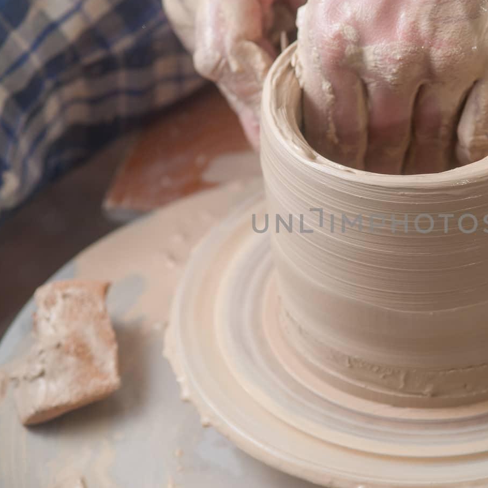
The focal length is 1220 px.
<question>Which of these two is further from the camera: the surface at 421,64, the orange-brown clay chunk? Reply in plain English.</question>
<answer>The orange-brown clay chunk is further.</answer>
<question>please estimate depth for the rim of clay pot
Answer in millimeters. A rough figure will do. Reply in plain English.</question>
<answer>It's about 423 mm away.</answer>
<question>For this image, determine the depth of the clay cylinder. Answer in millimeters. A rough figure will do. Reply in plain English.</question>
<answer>I'd estimate 434 mm.</answer>
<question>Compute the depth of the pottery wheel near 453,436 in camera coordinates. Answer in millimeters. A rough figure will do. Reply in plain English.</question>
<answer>Close to 468 mm.</answer>
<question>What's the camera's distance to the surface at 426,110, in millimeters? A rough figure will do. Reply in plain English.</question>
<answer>479 mm or so.</answer>
